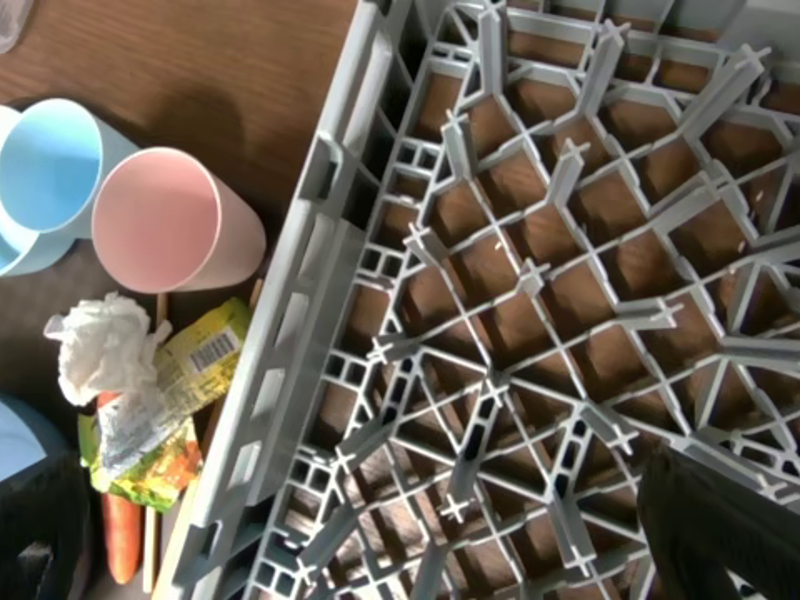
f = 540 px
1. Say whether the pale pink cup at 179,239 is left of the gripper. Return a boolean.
True
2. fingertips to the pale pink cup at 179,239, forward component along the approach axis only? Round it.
24 centimeters
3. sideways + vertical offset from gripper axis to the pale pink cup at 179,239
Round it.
Left 11 centimeters, down 3 centimeters
